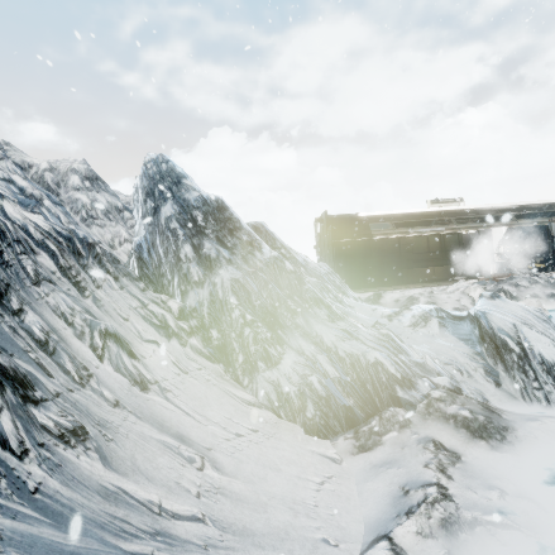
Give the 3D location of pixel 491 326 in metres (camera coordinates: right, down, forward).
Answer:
(3.70, 0.84, 6.77)

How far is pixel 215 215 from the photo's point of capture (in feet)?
27.6

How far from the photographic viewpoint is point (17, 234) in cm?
503

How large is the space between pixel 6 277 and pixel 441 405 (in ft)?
17.7

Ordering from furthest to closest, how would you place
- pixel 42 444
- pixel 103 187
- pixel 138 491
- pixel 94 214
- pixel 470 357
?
pixel 103 187 > pixel 94 214 > pixel 470 357 > pixel 138 491 > pixel 42 444

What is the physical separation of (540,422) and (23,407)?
586 centimetres

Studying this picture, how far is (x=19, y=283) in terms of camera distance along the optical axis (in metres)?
4.57

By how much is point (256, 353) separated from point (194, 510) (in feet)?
10.3

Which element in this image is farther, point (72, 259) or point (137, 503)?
point (72, 259)

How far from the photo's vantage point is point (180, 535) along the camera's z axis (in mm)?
3014

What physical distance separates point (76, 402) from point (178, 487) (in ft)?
3.75

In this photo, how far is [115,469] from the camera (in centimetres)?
334

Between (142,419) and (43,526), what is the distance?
1785mm

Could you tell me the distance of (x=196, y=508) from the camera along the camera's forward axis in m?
3.34

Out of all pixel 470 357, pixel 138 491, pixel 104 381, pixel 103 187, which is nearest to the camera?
pixel 138 491

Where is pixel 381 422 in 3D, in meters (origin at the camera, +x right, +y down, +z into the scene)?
(1.33, 1.83, 5.16)

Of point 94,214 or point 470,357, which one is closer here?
point 470,357

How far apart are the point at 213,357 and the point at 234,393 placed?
36.4 inches

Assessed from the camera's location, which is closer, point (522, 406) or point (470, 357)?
point (522, 406)

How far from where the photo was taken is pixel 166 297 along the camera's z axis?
731 cm

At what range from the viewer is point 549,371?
237 inches

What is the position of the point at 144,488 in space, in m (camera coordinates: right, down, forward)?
(-1.01, 1.63, 3.33)

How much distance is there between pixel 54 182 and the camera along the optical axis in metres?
9.90
